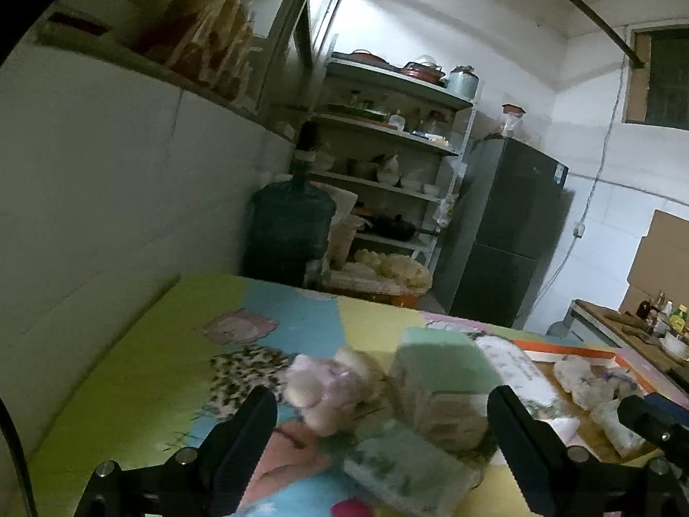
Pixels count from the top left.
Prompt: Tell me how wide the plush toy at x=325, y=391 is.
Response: 55 mm

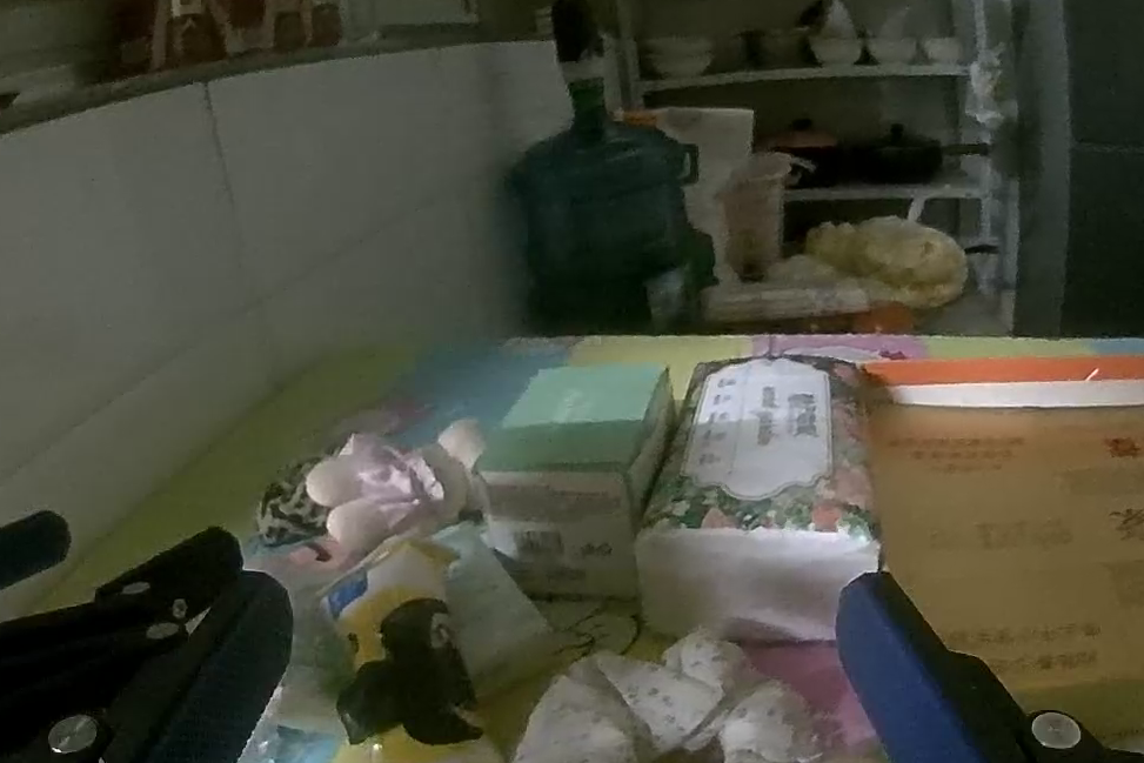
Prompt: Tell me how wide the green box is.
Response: 67 mm

